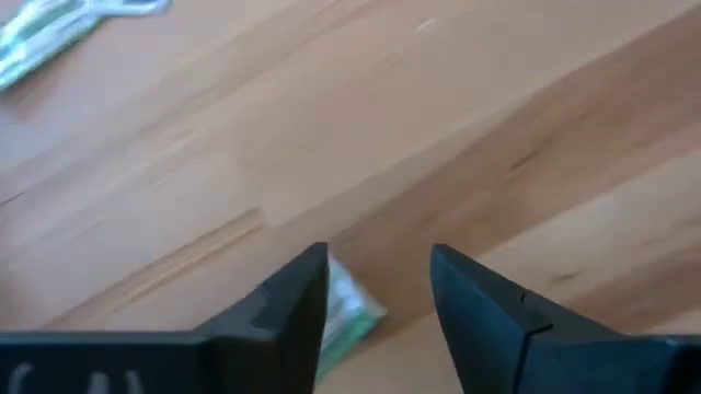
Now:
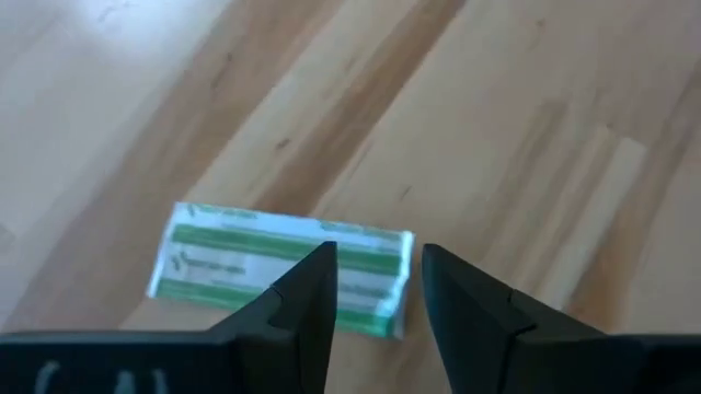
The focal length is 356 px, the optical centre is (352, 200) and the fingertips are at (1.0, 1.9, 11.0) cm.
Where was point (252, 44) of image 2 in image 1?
[575, 135]
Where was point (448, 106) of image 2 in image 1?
out of view
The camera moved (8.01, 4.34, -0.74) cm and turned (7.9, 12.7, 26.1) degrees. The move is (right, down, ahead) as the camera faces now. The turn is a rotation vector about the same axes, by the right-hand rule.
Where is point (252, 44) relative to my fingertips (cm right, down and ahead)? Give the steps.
Match in image 1: (575, 135)
Lens distortion: small
With the camera's turn undone = (575, 135) rotated by (-7.9, -12.7, -26.1) degrees = (441, 123)
Disparity in x = 441 − 252 = 189 px
Pixels from centre = 441 − 352 = 89 px
Depth = (focal length × move right − pixels from centre × move ahead) ÷ disparity = (356 × 8.01 − 89 × (-0.74)) ÷ 189 = (2851.56 − (-65.86)) ÷ 189 = 2917.42 ÷ 189 = 15.4 cm
Right of the camera = (x − centre x) × depth ÷ focal length = (252 − 352) × 15.4 ÷ 356 = -4.3 cm
Down from the camera = (y − centre y) × depth ÷ focal length = (44 − 200) × 15.4 ÷ 356 = -6.7 cm
From the fingertips = (right, down, depth) − fingertips = (-4.3, -6.7, 15.4) − (1.0, 1.9, 11.0) = (-5.3, -8.6, 4.4) cm
Would closing now pinch that exact spot? no
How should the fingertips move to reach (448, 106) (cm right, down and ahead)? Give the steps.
Match in image 1: out of view, so can't triangulate
Depth ≈ 13.7 cm
Right of the camera = (x − centre x) × depth ÷ focal length = (448 − 352) × 13.7 ÷ 356 = 3.7 cm
Down from the camera = (y − centre y) × depth ÷ focal length = (106 − 200) × 13.7 ÷ 356 = -3.6 cm
From the fingertips = (right, down, depth) − fingertips = (3.7, -3.6, 13.7) − (1.0, 1.9, 11.0) = (2.7, -5.5, 2.7) cm
Would closing now pinch that exact spot? no
